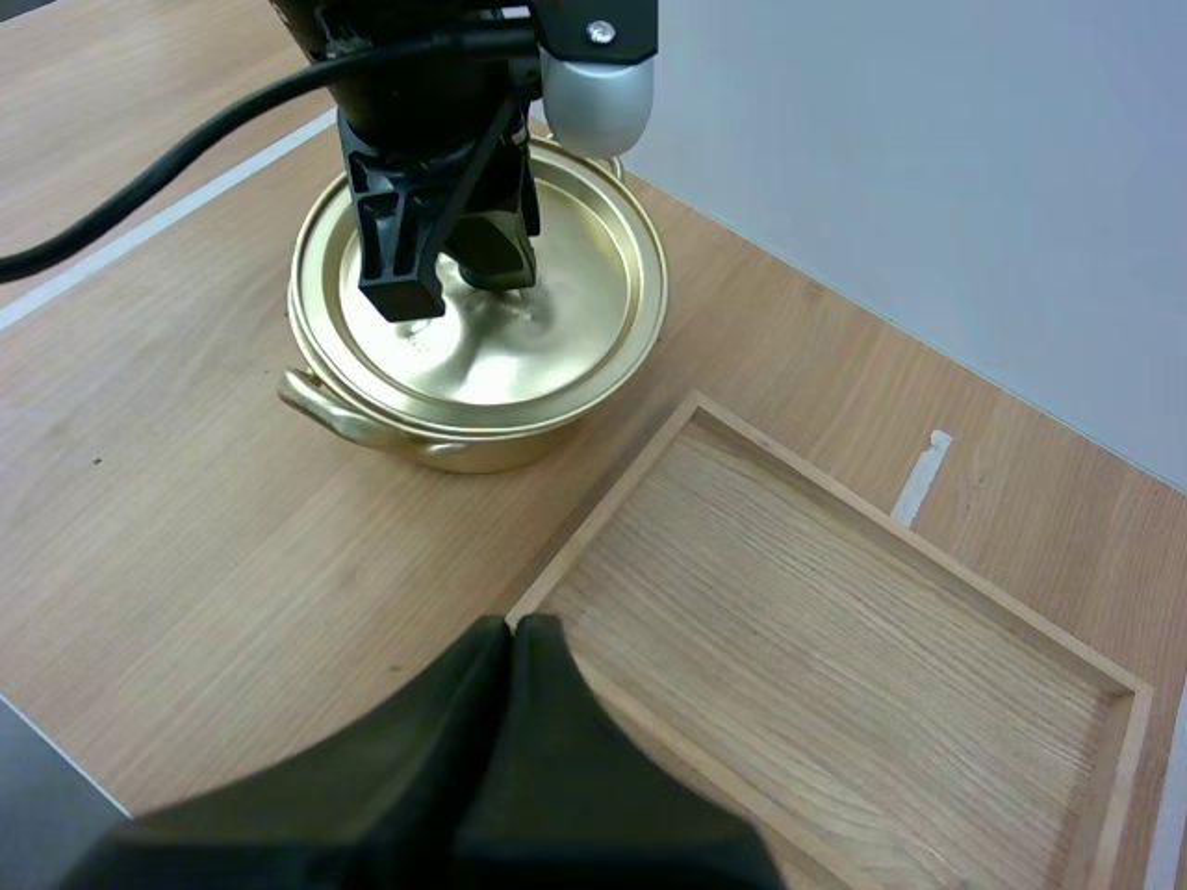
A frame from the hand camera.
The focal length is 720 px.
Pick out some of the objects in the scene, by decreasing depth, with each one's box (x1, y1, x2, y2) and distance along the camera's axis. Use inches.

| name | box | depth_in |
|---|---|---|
| wooden tray | [510, 397, 1150, 890] | 12.7 |
| gold pot | [278, 369, 573, 473] | 10.5 |

